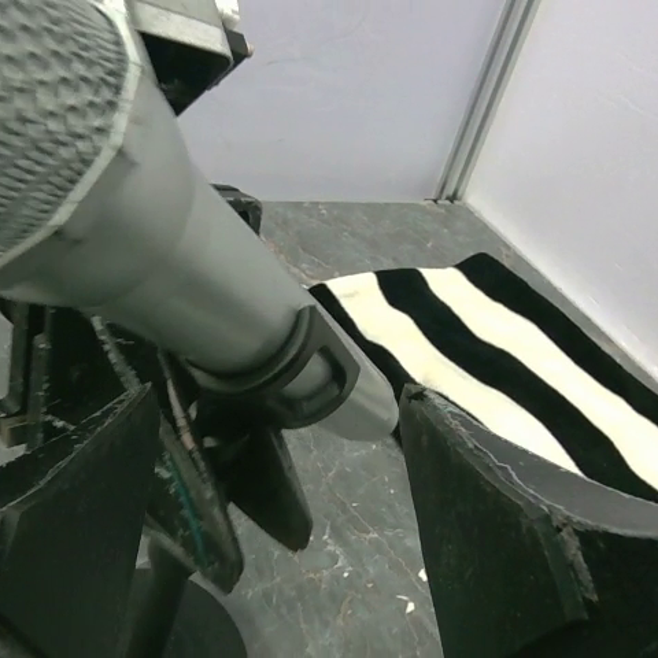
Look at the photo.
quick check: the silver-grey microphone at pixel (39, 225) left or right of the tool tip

left

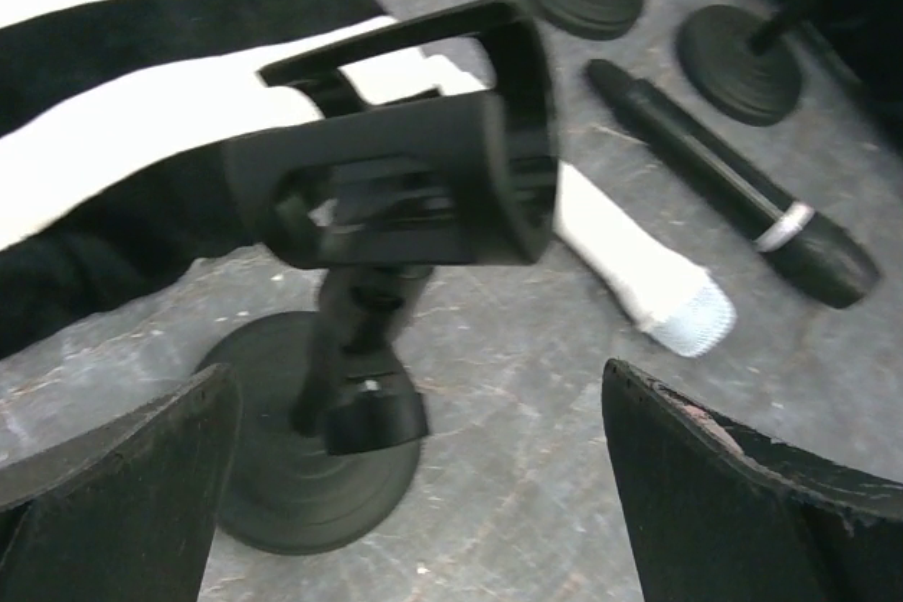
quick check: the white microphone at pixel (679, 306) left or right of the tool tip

right

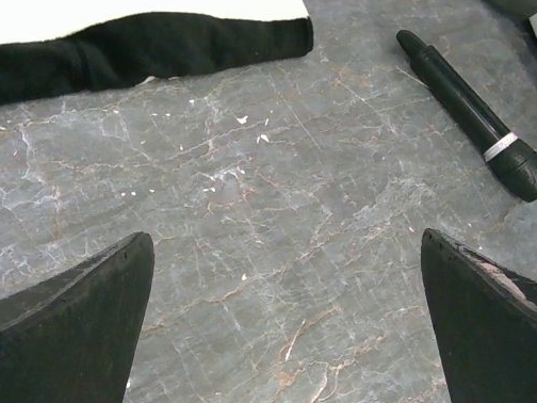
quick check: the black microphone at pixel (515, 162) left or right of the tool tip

right

